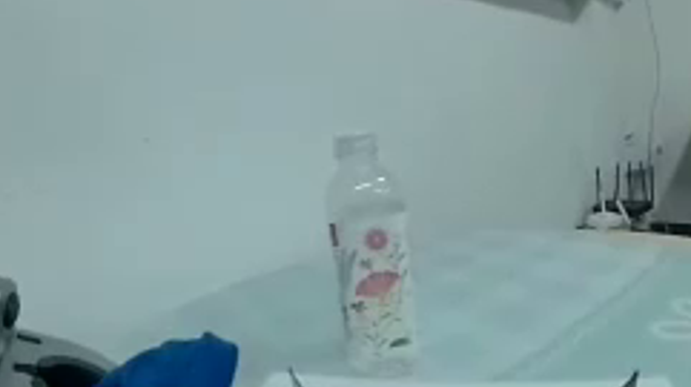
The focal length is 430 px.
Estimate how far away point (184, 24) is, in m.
0.68
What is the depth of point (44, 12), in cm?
54.1
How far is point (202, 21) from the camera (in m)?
0.69
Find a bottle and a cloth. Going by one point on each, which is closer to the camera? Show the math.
Bottle: at (365, 210), depth ≈ 37.4 cm
Cloth: at (167, 385), depth ≈ 18.9 cm
Compare the depths: 18.9 < 37.4
Closer: cloth
